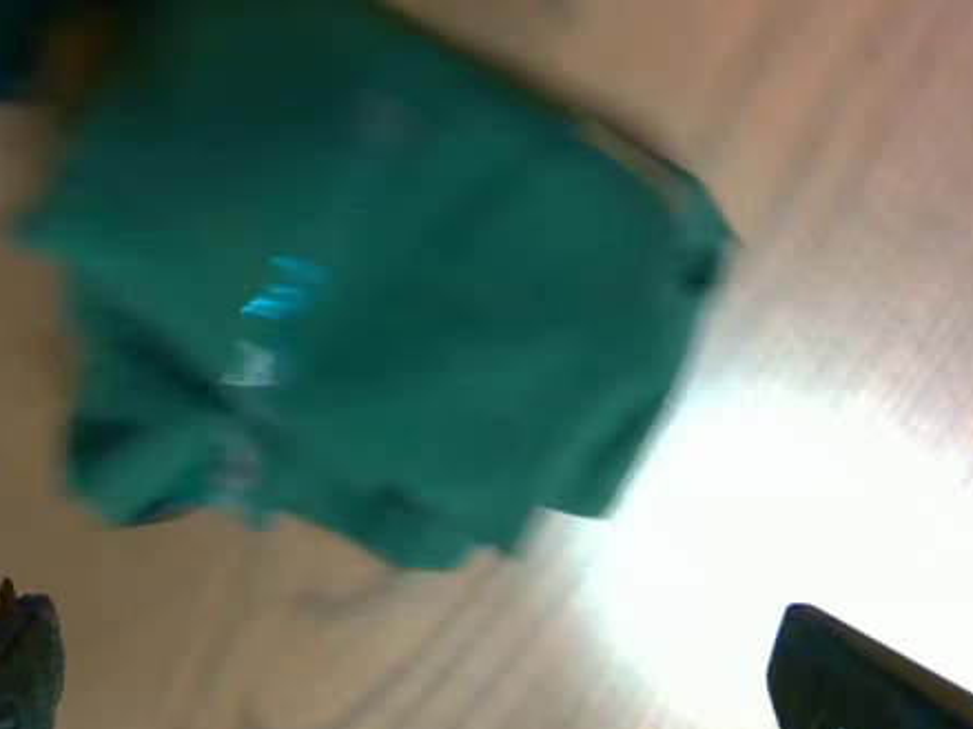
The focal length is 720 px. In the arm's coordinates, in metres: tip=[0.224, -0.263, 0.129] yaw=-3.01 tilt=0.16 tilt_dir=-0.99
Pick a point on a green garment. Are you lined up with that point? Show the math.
Green garment: at (295, 134)
Where the gripper would land: (444, 405)
Offset right in the image ≈ -0.040 m
Offset up in the image ≈ 0.073 m
Image right, in the arm's axes = (cos(yaw), sin(yaw)) = (cos(-3.01), sin(-3.01)) = (-0.991, -0.131)
Image up, in the arm's axes = (-sin(yaw), cos(yaw)) = (0.131, -0.991)
Move = offset right × image right + offset up × image up = -0.040 × (-0.991, -0.131) + 0.073 × (0.131, -0.991) = (0.049, -0.067) m
Goal = tip + move = (0.224, -0.263) + (0.049, -0.067) = (0.273, -0.330) m
Distance to move = √(0.049² + (-0.067)²) = 0.083 m
Lined up (within 0.02 m)? 0.083 ≥ 0.02, so no
